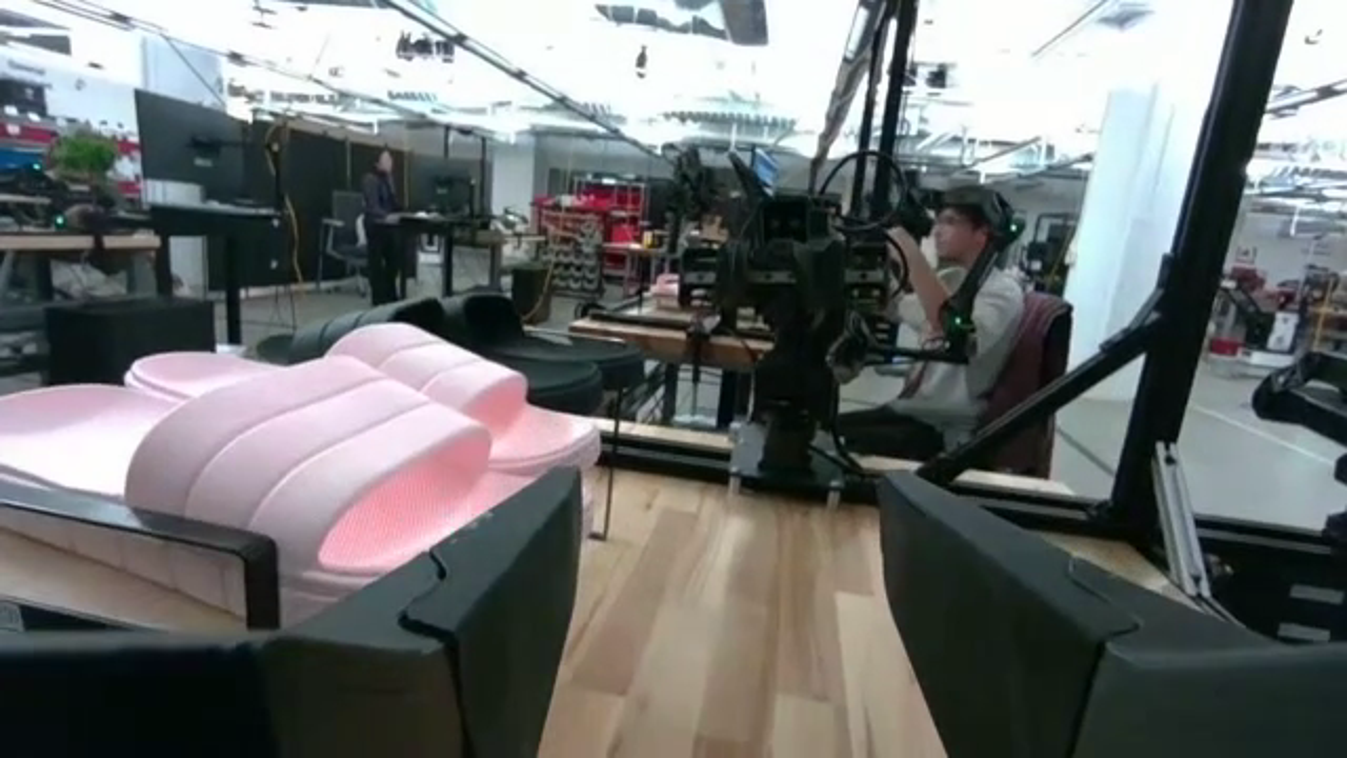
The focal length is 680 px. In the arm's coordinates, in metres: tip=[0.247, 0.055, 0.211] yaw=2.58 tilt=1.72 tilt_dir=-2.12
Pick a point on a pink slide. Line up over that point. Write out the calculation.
Pink slide: at (310, 455)
Spot straight below the gripper: below the image
Gap right in the image ≈ -0.124 m
Gap up in the image ≈ 0.101 m
Image right, in the arm's axes = (cos(yaw), sin(yaw)) = (cos(2.58), sin(2.58)) = (-0.846, 0.533)
Image up, in the arm's axes = (-sin(yaw), cos(yaw)) = (-0.533, -0.846)
Move = gap right × image right + gap up × image up = -0.124 × (-0.846, 0.533) + 0.101 × (-0.533, -0.846) = (0.051, -0.152) m
Target = tip + move = (0.247, 0.055) + (0.051, -0.152) = (0.298, -0.097) m
Length of the move = √(0.051² + (-0.152)²) = 0.160 m
Lined up before the move (within 0.02 m)? 0.160 ≥ 0.02, so no
